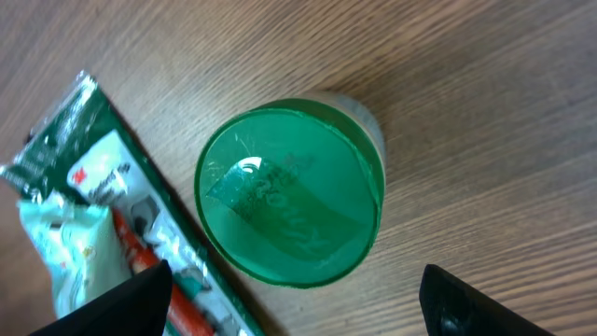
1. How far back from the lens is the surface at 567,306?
approximately 6.5 in
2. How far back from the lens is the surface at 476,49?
approximately 5.6 in
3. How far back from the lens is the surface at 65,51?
approximately 8.4 in
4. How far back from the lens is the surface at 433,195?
approximately 6.6 in
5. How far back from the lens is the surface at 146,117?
approximately 8.2 in
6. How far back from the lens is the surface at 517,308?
approximately 6.8 in
